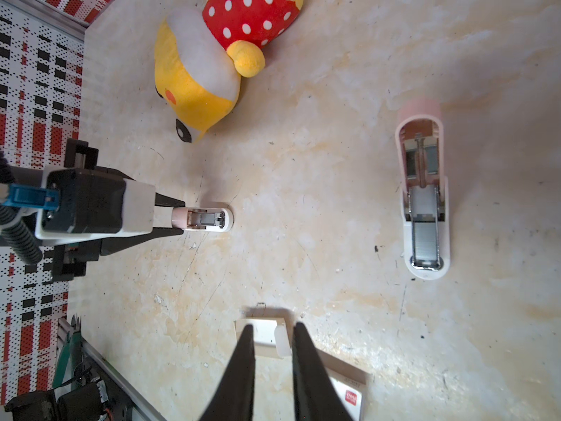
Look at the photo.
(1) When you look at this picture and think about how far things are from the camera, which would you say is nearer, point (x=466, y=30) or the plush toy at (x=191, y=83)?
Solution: Point (x=466, y=30)
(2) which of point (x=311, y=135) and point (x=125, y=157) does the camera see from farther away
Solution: Point (x=125, y=157)
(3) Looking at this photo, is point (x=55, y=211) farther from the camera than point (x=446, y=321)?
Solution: No
